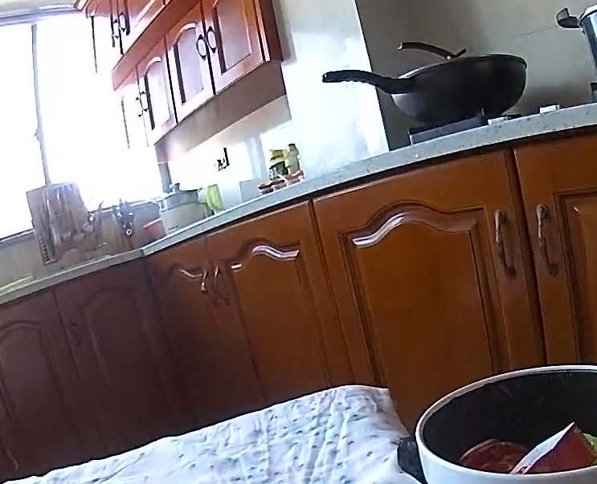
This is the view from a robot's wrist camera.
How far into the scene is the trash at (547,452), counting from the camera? 26.6 centimeters.
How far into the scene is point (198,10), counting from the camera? 162.2 centimeters.
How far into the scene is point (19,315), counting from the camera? 135.5 centimeters.
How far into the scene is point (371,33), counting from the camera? 120.5 centimeters.
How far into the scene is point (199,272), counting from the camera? 137.6 centimeters.
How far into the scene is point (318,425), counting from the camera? 44.3 centimeters.
